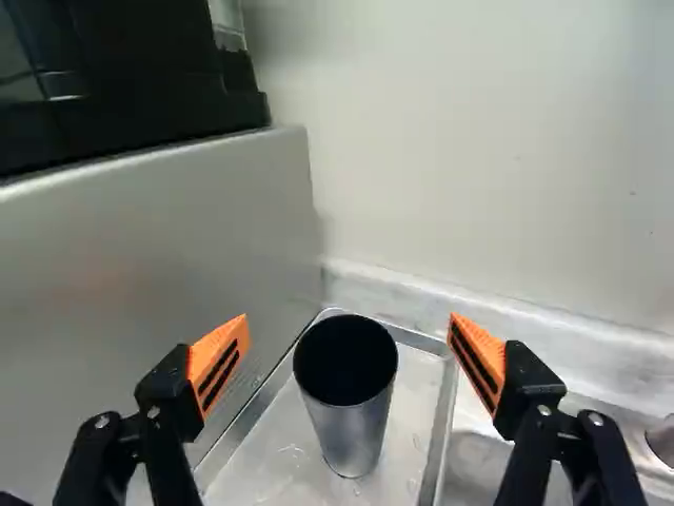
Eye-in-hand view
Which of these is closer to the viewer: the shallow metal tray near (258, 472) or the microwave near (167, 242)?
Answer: The microwave
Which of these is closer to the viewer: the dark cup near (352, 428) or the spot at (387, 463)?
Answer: The dark cup near (352, 428)
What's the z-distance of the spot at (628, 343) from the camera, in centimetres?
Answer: 31.0cm
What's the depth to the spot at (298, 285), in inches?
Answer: 14.3in
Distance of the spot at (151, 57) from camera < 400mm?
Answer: Yes
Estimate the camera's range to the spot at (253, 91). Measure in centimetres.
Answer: 26.4cm
